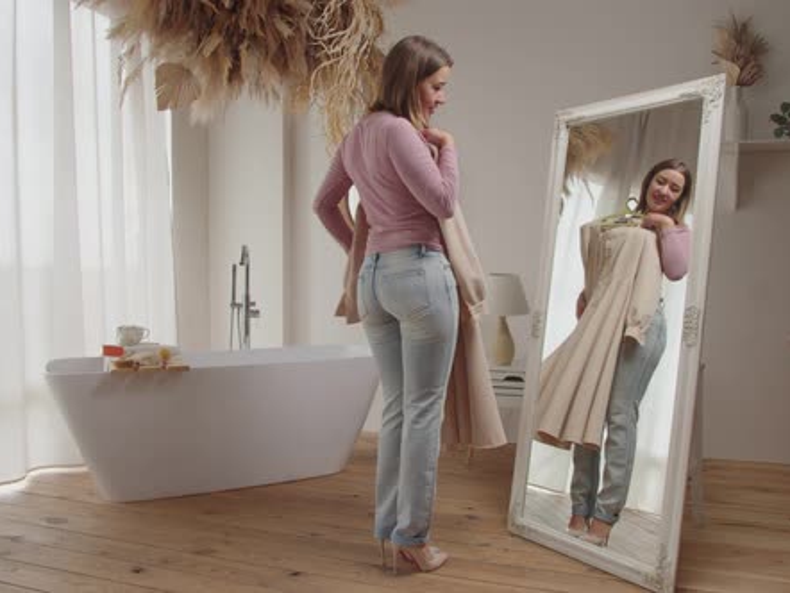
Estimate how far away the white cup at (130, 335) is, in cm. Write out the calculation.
Opposite edges: (116, 334), (148, 334)
True size ≈ 12.2 cm
Apparent size = 148 - 116 = 32 px
Focal length ≈ 740 px
Depth = focal length × true size / apparent size = 740 × 12.2 / 32 = 282.1 cm
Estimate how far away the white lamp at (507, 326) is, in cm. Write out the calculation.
Opposite edges: (509, 273), (505, 369)
True size ≈ 41.5 cm
Apparent size = √((509 - 505)² + (369 - 273)²) = 96 px
Depth = focal length × true size / apparent size = 740 × 41.5 / 96 = 319.9 cm
